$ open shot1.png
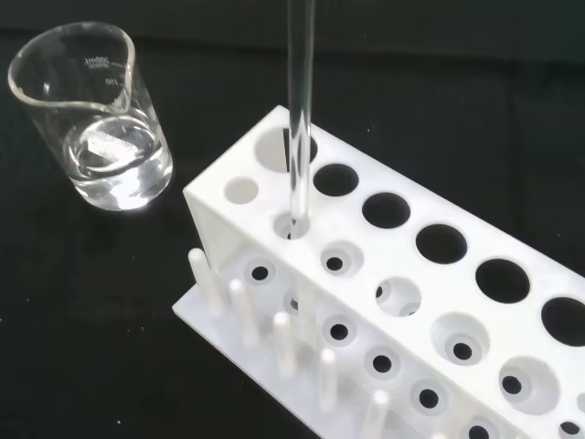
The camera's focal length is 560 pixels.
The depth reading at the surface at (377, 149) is 0.384 m.
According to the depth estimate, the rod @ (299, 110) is 0.193 m from the camera.
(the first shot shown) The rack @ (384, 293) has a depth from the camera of 0.246 m.
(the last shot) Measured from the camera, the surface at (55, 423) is 0.293 m away.
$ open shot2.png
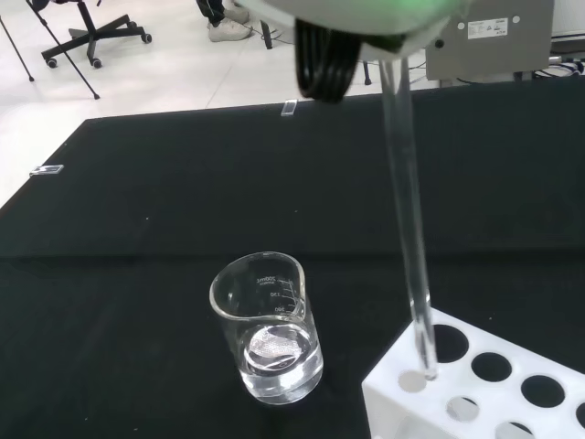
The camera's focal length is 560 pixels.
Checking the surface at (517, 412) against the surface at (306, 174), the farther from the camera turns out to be the surface at (306, 174).
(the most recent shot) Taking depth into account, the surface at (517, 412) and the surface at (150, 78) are 3.038 m apart.
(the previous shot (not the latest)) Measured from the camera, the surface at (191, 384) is 0.300 m away.
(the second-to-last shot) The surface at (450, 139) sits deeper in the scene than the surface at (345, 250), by 0.138 m.
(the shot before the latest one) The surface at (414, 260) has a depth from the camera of 0.235 m.
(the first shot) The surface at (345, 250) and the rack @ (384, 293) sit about 0.026 m from each other.
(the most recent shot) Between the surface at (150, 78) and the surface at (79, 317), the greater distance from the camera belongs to the surface at (150, 78).
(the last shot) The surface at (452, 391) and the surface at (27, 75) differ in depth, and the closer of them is the surface at (452, 391).
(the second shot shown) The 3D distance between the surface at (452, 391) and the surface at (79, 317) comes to 0.373 m.
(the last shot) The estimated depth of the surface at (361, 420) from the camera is 0.400 m.
